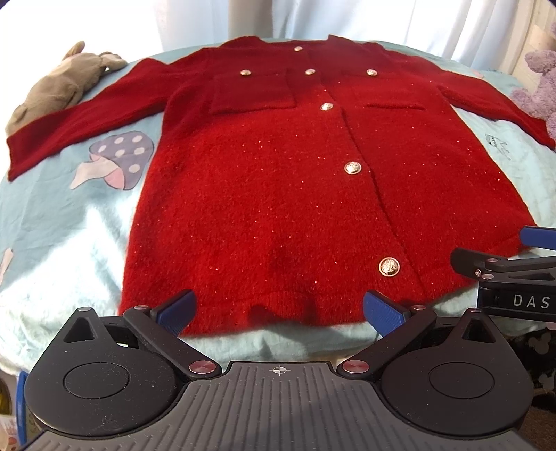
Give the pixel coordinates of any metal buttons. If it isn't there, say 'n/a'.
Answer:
(389, 267)
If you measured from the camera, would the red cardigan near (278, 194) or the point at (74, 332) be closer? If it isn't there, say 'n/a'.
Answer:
the point at (74, 332)
